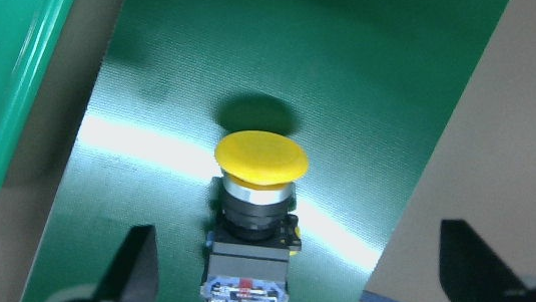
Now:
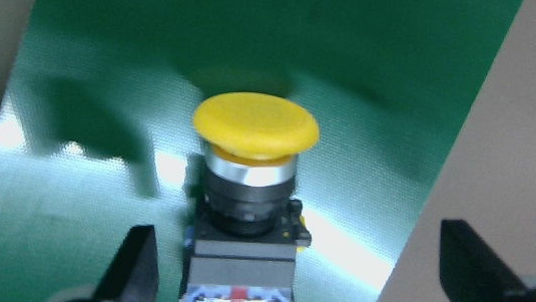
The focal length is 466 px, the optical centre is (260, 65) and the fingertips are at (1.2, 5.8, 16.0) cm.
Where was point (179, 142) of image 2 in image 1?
[205, 166]
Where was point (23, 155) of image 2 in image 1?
[90, 173]
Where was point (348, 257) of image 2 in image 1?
[343, 246]
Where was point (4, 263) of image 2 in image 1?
[73, 253]
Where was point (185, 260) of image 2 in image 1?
[206, 256]
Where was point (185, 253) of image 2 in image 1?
[207, 251]
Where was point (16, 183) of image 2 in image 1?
[84, 193]
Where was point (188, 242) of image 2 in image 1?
[209, 243]
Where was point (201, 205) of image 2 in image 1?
[220, 215]
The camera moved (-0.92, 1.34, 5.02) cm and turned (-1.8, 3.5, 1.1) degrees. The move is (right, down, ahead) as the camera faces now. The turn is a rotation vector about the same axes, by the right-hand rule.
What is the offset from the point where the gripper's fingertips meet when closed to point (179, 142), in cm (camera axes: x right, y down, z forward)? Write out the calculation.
In image 1: (205, 166)
Lens distortion: small
With the camera's turn undone = (205, 166) rotated by (1.8, -3.5, -1.1) degrees = (178, 153)
Shift in y = 153 - 142 = 11 px
Pixels from centre = 153 - 65 = 88 px
Depth = (focal length * move down - pixels from centre * move ahead) / shift = (466 * 1.34 - 88 * 5.02) / 11 = (624.44 - 441.76) / 11 = 182.68 / 11 = 16.6 cm
Right of the camera = (x - centre x) * depth / focal length = (179 - 260) * 16.6 / 466 = -2.9 cm
Down from the camera = (y - centre y) * depth / focal length = (142 - 65) * 16.6 / 466 = 2.7 cm
From the fingertips = (right, down, depth) - fingertips = (-2.9, 2.7, 16.6) - (1.2, 5.8, 16.0) = (-4.1, -3.1, 0.6) cm
Between the fingers? no
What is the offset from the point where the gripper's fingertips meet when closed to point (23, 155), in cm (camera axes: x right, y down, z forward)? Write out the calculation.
In image 1: (90, 173)
Lens distortion: small
With the camera's turn undone = (90, 173) rotated by (1.8, -3.5, -1.1) degrees = (60, 164)
Shift in x = 60 - 23 = 37 px
Pixels from centre = 60 - 260 = -200 px
Depth = (focal length * move right - pixels from centre * move ahead) / shift = (466 * (-0.92) - (-200) * 5.02) / 37 = (-428.72 - (-1004)) / 37 = 575.28 / 37 = 15.5 cm
Right of the camera = (x - centre x) * depth / focal length = (23 - 260) * 15.5 / 466 = -7.9 cm
Down from the camera = (y - centre y) * depth / focal length = (155 - 65) * 15.5 / 466 = 3.0 cm
From the fingertips = (right, down, depth) - fingertips = (-7.9, 3.0, 15.5) - (1.2, 5.8, 16.0) = (-9.1, -2.8, -0.5) cm
Between the fingers? no
